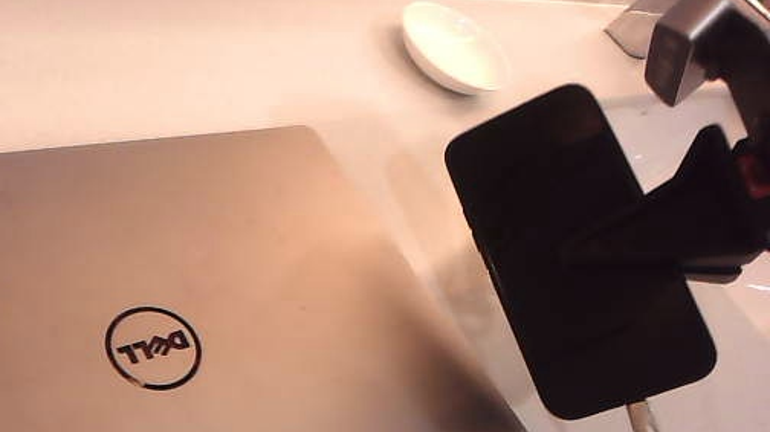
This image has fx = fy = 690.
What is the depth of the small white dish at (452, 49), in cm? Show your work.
Physical span: about 9.9 cm
Edge pixels: (403, 10), (500, 88)
Apparent span = sqrt((500 - 403)^2 + (88 - 10)^2) = 124 px
Distance = focal length * physical span / apparent span = 690 * 9.9 / 124 = 55.1 cm
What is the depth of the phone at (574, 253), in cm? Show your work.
Physical span: about 15.5 cm
Edge pixels: (510, 111), (640, 399)
Apparent span = sqrt((640 - 510)^2 + (399 - 111)^2) = 316 px
Distance = focal length * physical span / apparent span = 690 * 15.5 / 316 = 33.8 cm
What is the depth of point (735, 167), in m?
0.299
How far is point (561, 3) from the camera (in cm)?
76.3
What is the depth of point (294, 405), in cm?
30.2
